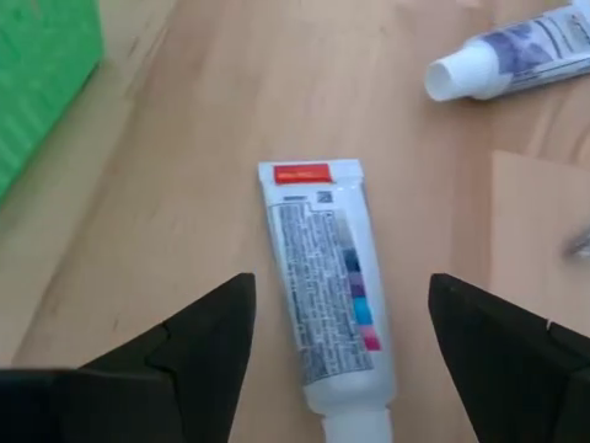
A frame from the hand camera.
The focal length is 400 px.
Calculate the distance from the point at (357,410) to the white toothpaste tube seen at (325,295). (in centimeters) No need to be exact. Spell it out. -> three centimetres
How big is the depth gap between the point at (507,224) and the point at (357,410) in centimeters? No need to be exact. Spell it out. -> four centimetres
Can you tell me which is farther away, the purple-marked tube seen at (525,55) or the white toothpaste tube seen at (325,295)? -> the purple-marked tube
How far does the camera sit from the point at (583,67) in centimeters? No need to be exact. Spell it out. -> seventeen centimetres
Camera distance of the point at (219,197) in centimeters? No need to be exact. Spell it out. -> fourteen centimetres
